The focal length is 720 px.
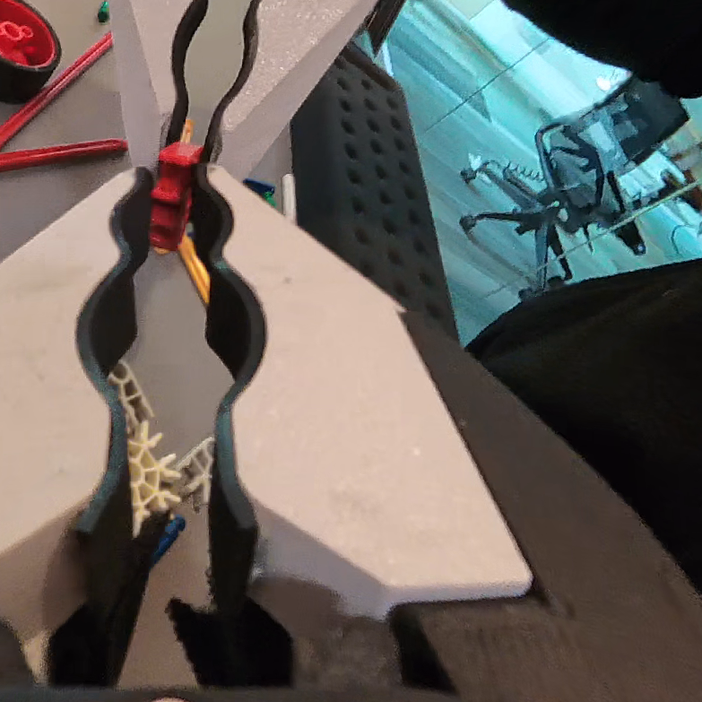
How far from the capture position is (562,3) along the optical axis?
340 millimetres

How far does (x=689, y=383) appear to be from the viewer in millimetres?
311

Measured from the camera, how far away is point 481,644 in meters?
0.067

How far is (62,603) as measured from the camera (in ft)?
0.232

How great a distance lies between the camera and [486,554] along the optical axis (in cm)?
7.4

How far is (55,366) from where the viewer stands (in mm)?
81

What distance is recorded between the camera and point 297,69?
0.149 meters

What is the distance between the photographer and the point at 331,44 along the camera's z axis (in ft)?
0.494

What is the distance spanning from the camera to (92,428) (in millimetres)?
75
